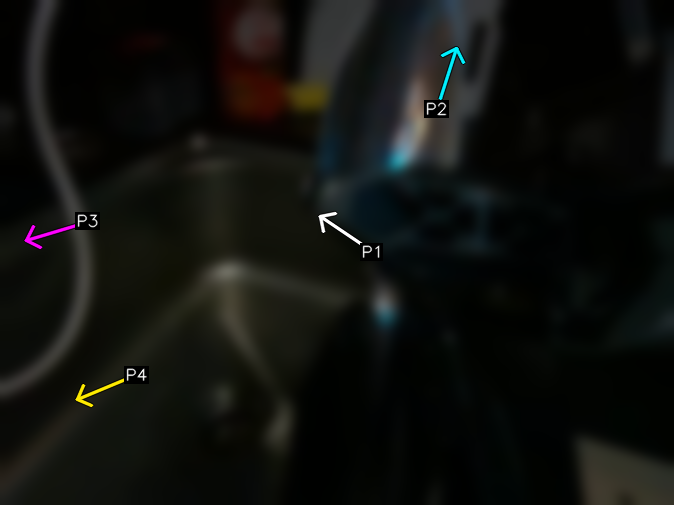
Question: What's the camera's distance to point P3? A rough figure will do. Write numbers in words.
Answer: Thirty-eight centimetres.

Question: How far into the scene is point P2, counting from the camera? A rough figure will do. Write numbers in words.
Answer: Thirteen centimetres.

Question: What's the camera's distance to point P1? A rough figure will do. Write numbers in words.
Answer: Ten centimetres.

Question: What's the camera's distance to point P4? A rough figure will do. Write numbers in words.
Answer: Forty-four centimetres.

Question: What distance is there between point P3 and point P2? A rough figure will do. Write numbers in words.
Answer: Forty-one centimetres.

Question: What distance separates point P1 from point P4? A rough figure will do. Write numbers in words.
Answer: Forty-six centimetres.

